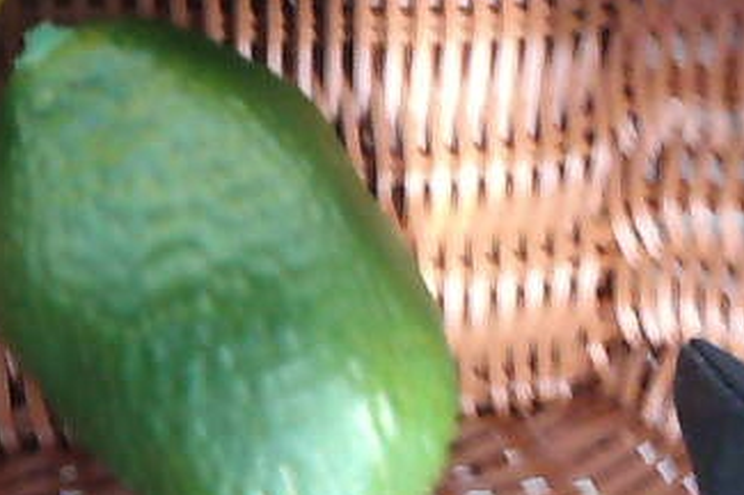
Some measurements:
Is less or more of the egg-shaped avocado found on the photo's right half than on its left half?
less
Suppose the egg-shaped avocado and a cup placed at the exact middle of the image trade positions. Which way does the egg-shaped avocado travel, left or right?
right
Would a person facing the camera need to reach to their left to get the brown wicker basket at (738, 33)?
yes
